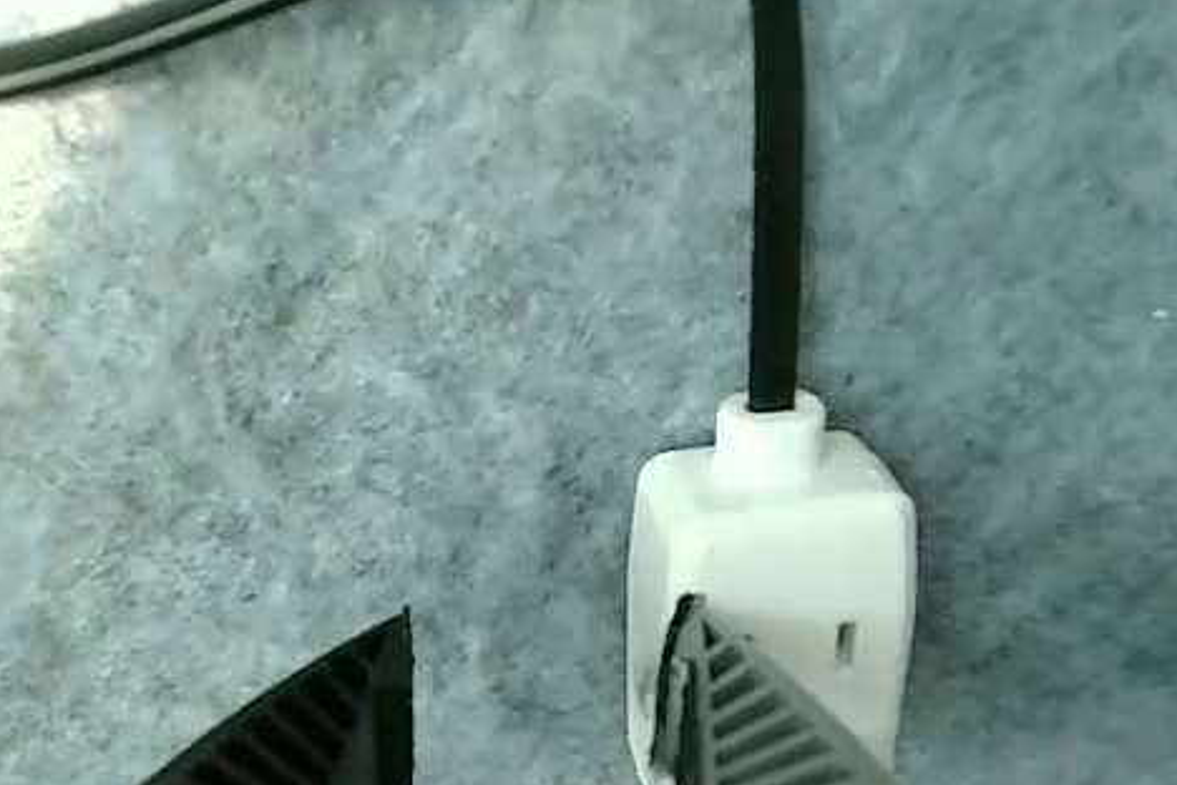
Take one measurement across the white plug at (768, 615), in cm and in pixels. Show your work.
Real size ≈ 3.3 cm
Endpoints: (627, 615), (914, 615)
Size in the image = 914 − 627 = 287 px
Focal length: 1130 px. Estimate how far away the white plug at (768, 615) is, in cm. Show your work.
Depth = focal length × real size ÷ size in the image = 1130 × 3.3 ÷ 287 = 13.0 cm
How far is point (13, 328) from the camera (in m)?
0.12
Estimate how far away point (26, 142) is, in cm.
11.3
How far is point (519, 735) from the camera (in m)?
0.16
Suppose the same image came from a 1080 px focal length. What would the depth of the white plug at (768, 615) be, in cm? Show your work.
Depth = focal length × real size ÷ size in the image = 1080 × 3.3 ÷ 287 = 12.4 cm
